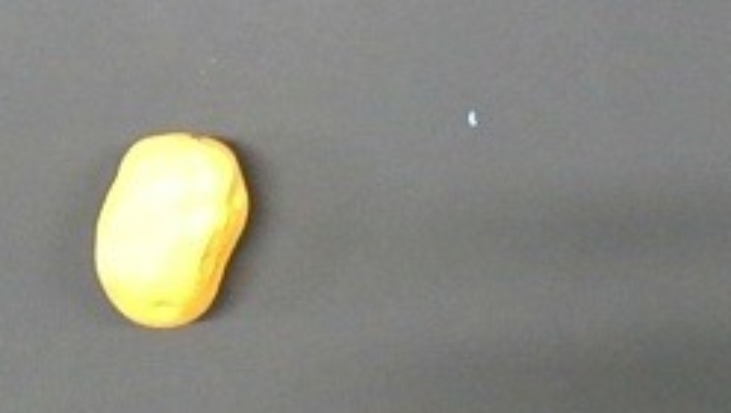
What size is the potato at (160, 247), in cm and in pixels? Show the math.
True size ≈ 9.4 cm
Edges: (130, 320), (206, 137)
Apparent size = sqrt((206 - 130)^2 + (320 - 137)^2) = 198 px
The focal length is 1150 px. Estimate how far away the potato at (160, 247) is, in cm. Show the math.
Distance = focal length * true size / apparent size = 1150 * 9.4 / 198 = 54.6 cm
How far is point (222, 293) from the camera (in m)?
0.567
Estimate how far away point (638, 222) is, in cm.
54.6
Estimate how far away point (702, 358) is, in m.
0.557
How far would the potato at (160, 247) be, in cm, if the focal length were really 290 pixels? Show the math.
Distance = focal length * true size / apparent size = 290 * 9.4 / 198 = 13.8 cm
